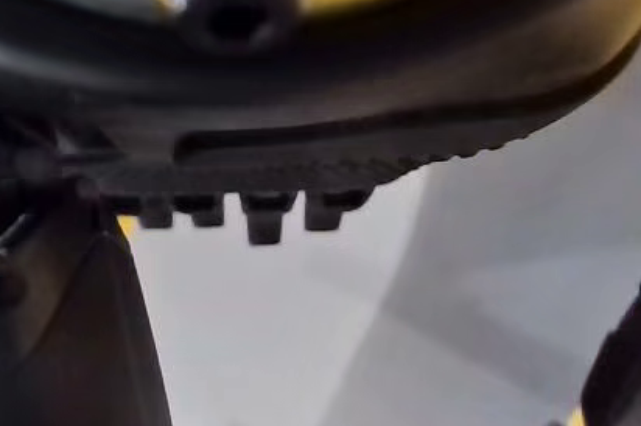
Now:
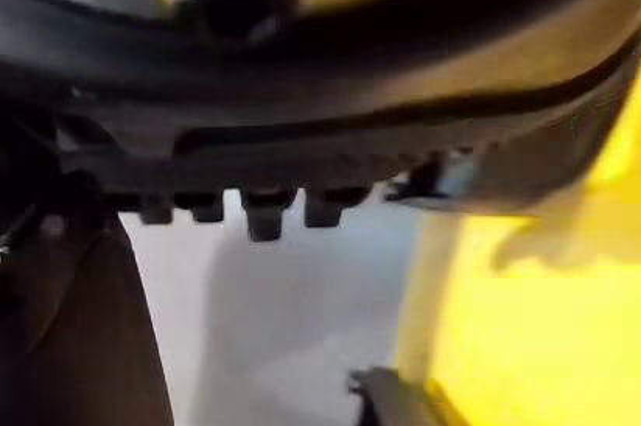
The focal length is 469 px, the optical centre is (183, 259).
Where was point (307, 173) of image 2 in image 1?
on the gripper
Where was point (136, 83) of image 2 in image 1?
moved
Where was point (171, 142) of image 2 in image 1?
on the gripper
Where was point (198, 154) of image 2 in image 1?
on the gripper
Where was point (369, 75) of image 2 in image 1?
on the gripper
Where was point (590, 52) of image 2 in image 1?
on the gripper
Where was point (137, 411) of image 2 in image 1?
on the gripper
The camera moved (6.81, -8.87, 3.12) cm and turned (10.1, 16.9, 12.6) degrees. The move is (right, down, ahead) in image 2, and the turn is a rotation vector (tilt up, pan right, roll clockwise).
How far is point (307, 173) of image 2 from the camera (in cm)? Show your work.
Same point in image 1: it moves with the camera, so can't triangulate
Estimated depth ≈ 7.2 cm
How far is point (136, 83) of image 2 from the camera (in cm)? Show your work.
Same point in image 1: it moved, so can't triangulate
Estimated depth ≈ 5.8 cm
